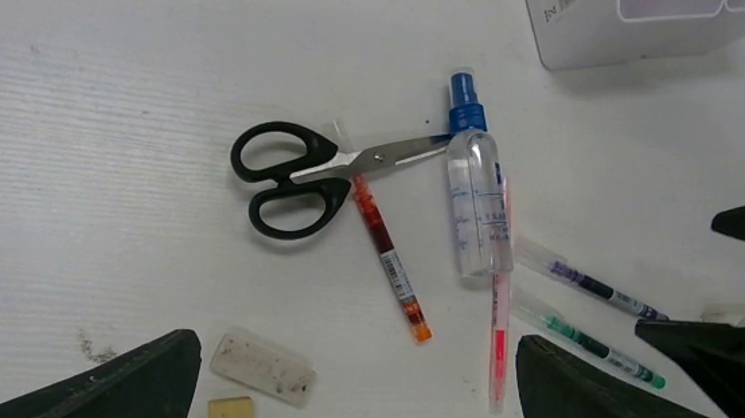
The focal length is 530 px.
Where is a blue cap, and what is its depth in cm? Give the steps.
Location: (467, 112)
Opposite edges: (461, 69), (468, 127)
Span in pixels = sqrt((468 - 461)^2 + (127 - 69)^2) = 58 px
Real span: about 3.8 cm
Distance = focal length * real span / span in pixels = 530 * 3.8 / 58 = 34.7 cm
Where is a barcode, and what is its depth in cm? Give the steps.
Location: (393, 266)
Opposite edges: (387, 253), (407, 300)
Span in pixels = sqrt((407 - 387)^2 + (300 - 253)^2) = 51 px
Real span: about 3.0 cm
Distance = focal length * real span / span in pixels = 530 * 3.0 / 51 = 31.2 cm
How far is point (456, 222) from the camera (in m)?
0.338
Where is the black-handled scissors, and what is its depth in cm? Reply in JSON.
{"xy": [323, 159], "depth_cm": 29.4}
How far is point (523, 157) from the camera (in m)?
0.361
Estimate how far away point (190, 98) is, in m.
0.288
